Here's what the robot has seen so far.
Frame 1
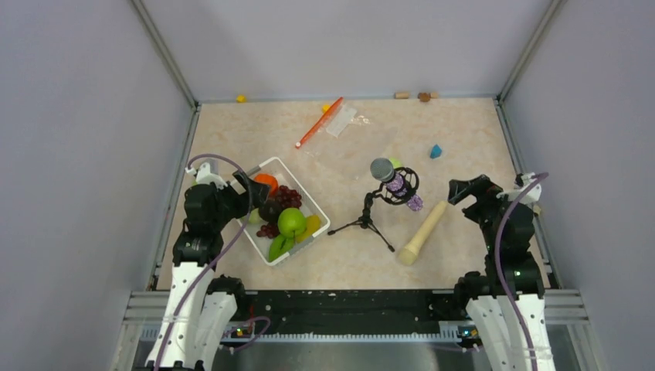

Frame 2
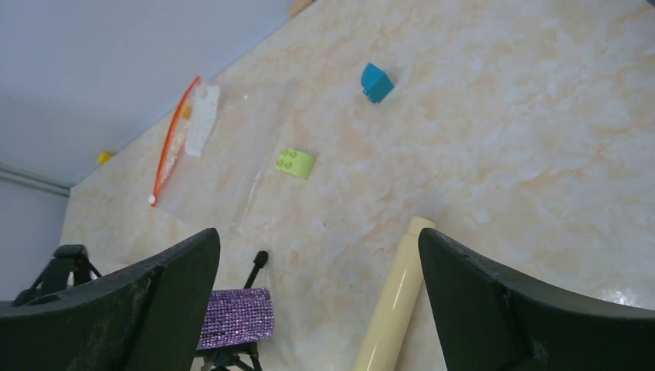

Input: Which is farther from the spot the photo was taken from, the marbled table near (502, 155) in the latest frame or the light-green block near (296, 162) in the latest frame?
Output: Probably the light-green block.
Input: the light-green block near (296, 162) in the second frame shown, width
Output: Around 1.3 in across.
